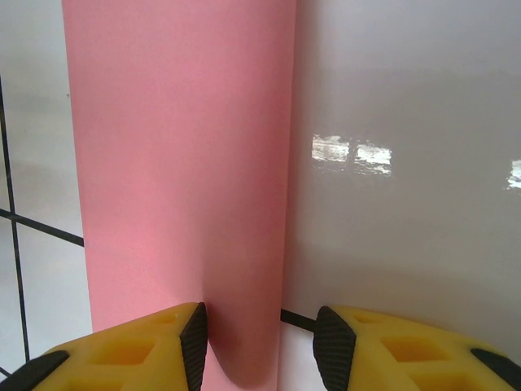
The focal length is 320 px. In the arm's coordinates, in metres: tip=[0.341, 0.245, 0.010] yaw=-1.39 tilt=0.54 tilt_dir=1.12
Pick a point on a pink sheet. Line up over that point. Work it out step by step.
Pink sheet: pixel (181, 81)
Where the gripper would land: (267, 317)
Gap right in the image ≈ -0.021 m
Gap up in the image ≈ 0.066 m
Image right, in the arm's axes = (cos(yaw), sin(yaw)) = (cos(-1.39), sin(-1.39)) = (0.180, -0.984)
Image up, in the arm's axes = (-sin(yaw), cos(yaw)) = (0.984, 0.180)
Move = gap right × image right + gap up × image up = -0.021 × (0.180, -0.984) + 0.066 × (0.984, 0.180) = (0.061, 0.033) m
Target = tip + move = (0.341, 0.245) + (0.061, 0.033) = (0.402, 0.278) m
Distance to move = √(0.061² + 0.033²) = 0.069 m
Lined up already (within 0.02 m)? 0.069 ≥ 0.02, so no
